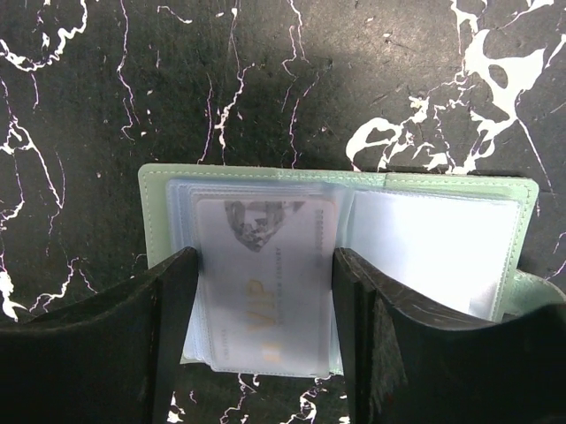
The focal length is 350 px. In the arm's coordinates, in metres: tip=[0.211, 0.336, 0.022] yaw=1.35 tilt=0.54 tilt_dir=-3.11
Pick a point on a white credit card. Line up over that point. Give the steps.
White credit card: at (266, 247)
Where the gripper would land: (264, 254)
Offset right in the image ≈ 0.002 m
Offset up in the image ≈ 0.008 m
Image right, in the arm's axes = (cos(yaw), sin(yaw)) = (cos(1.35), sin(1.35)) = (0.219, 0.976)
Image up, in the arm's axes = (-sin(yaw), cos(yaw)) = (-0.976, 0.219)
Move = offset right · image right + offset up · image up = 0.002 · (0.219, 0.976) + 0.008 · (-0.976, 0.219) = (-0.007, 0.004) m
Goal = tip + move = (0.211, 0.336) + (-0.007, 0.004) = (0.204, 0.340) m
Distance to move = √((-0.007)² + 0.004²) = 0.008 m
Lined up already (within 0.02 m)? 0.008 < 0.02, so yes
